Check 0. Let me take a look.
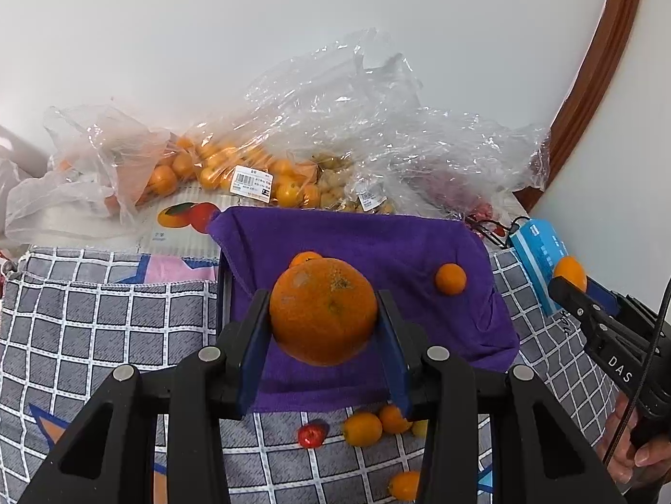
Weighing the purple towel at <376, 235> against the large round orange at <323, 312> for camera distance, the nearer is the large round orange.
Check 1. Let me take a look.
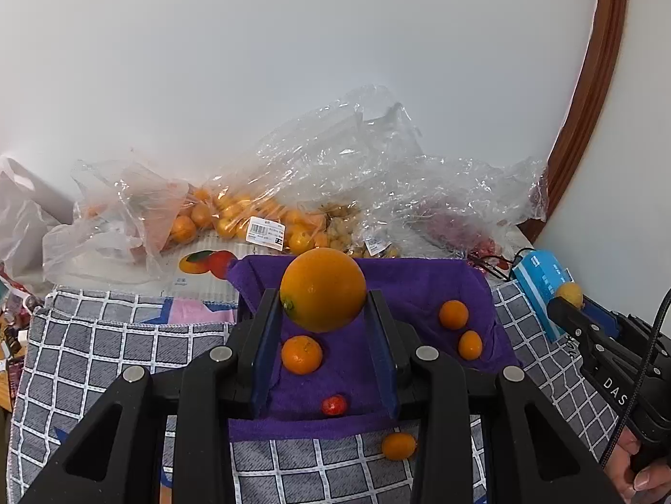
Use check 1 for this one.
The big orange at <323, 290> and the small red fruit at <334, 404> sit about 20.3 centimeters from each other.
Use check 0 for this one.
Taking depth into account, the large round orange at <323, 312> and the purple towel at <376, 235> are 28.1 centimeters apart.
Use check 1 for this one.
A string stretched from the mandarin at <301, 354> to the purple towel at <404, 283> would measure 18.6 centimeters.
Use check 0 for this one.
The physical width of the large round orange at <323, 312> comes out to 3.9 centimeters.
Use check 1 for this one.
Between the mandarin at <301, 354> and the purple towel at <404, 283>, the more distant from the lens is the purple towel.
